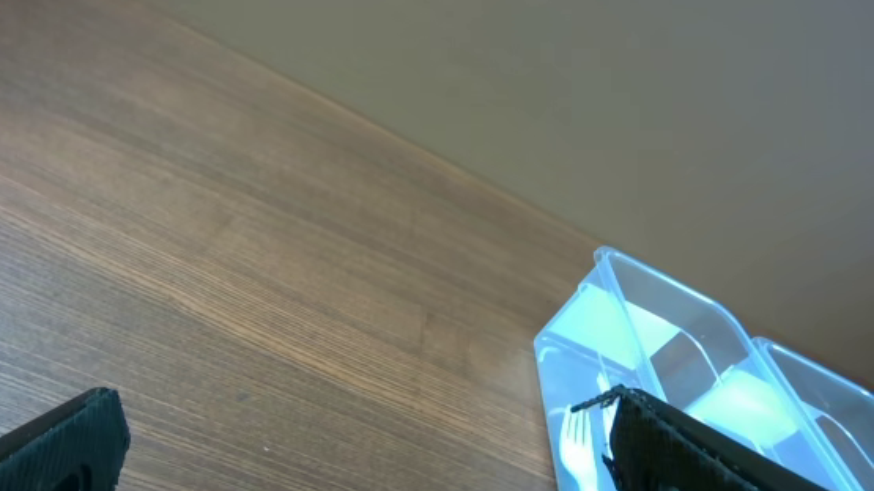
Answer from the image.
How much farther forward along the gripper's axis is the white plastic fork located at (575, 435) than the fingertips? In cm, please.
Along the tool axis, the white plastic fork located at (575, 435) sits beyond the tool tip by 16.7 centimeters.
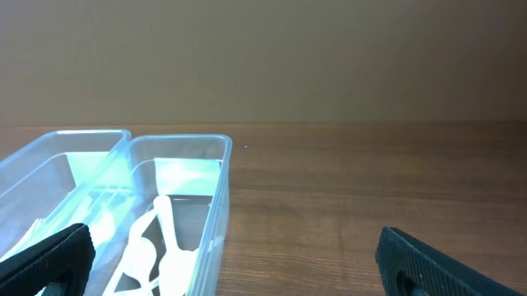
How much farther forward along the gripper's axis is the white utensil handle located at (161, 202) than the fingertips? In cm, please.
Along the tool axis, the white utensil handle located at (161, 202) sits beyond the tool tip by 24.2 centimeters.
